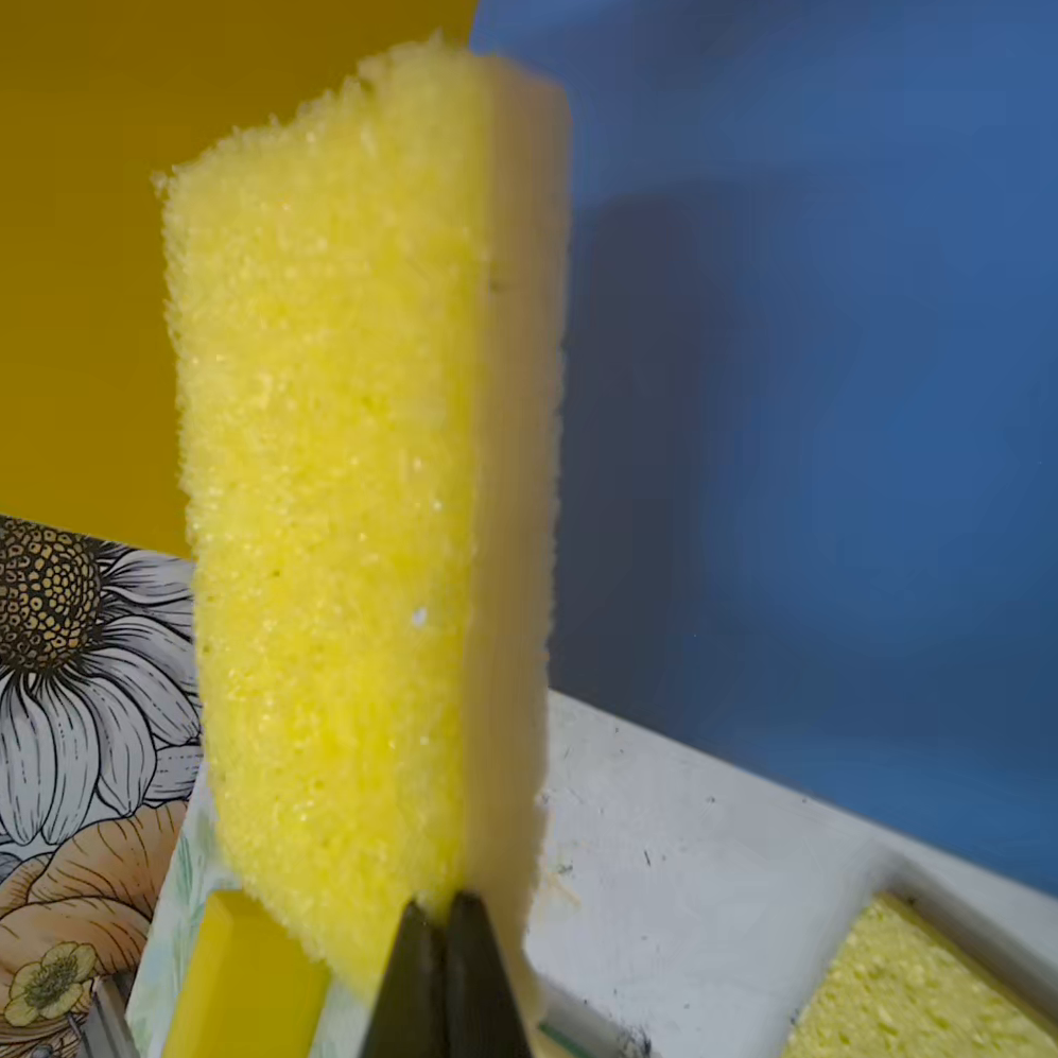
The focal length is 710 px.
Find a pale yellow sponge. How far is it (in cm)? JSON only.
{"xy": [367, 231], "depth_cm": 9.0}
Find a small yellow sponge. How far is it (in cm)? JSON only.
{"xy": [246, 1013], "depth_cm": 34.1}
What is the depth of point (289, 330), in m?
0.10
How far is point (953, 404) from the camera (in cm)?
9.8
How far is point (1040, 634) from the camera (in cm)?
8.7
